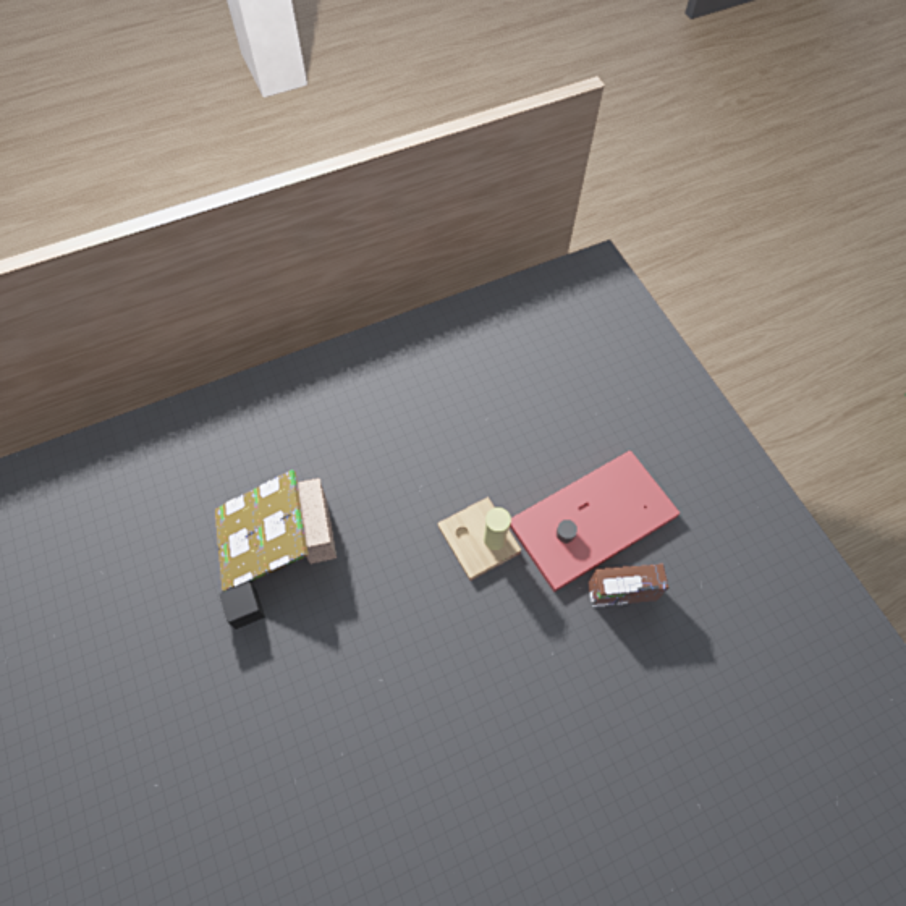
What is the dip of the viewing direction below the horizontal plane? 63°
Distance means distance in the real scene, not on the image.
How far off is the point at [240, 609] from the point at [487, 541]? 29.6 cm
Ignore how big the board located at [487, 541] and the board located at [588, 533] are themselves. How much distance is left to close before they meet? 0.6 cm
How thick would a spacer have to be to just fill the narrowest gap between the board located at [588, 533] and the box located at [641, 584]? 1.2 cm
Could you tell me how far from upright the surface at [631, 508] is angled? 90°
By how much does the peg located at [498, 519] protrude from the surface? 6.7 cm
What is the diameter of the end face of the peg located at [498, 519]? 2.8 cm
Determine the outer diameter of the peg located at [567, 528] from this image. 2.5 cm
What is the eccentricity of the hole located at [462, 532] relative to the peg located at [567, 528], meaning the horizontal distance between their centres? 12.7 cm
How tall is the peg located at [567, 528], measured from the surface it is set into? 1.9 cm
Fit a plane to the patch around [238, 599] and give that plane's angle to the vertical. 90°
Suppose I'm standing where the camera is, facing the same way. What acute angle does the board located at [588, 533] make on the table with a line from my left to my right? 31°
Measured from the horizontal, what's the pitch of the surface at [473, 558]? 1°
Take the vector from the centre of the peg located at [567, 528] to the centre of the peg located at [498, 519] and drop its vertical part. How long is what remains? 8.8 cm
